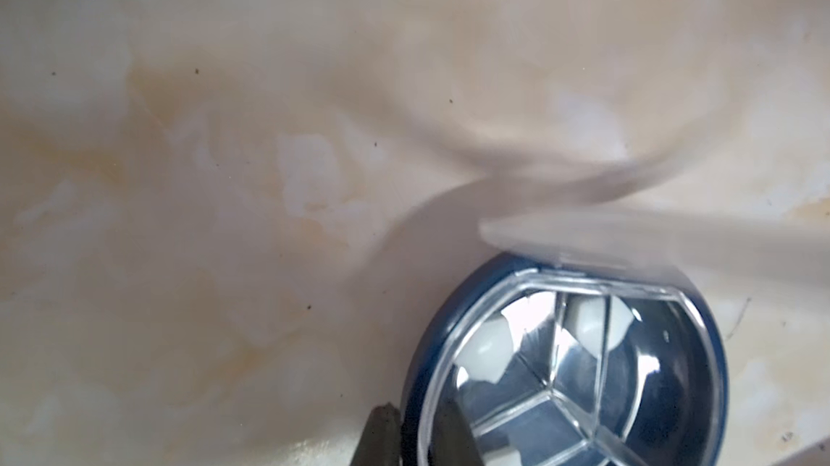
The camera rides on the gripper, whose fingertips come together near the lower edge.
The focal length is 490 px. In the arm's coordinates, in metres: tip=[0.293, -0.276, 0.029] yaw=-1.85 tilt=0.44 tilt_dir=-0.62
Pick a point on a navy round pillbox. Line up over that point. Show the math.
Navy round pillbox: at (564, 420)
Spot straight below the gripper: (407, 440)
Gap right in the image ≈ 0.040 m
Gap up in the image ≈ -0.007 m (measured parallel to the ground, though from here the point appears above the landing spot)
Image right, in the arm's axes = (cos(yaw), sin(yaw)) = (cos(-1.85), sin(-1.85)) = (-0.276, -0.961)
Image up, in the arm's axes = (-sin(yaw), cos(yaw)) = (0.961, -0.276)
Move = gap right × image right + gap up × image up = 0.040 × (-0.276, -0.961) + (-0.007) × (0.961, -0.276) = (-0.018, -0.037) m
New position = tip + move = (0.293, -0.276) + (-0.018, -0.037) = (0.275, -0.313) m
Length of the move = √((-0.018)² + (-0.037)²) = 0.041 m
Already lined up (within 0.02 m)? 0.041 ≥ 0.02, so no
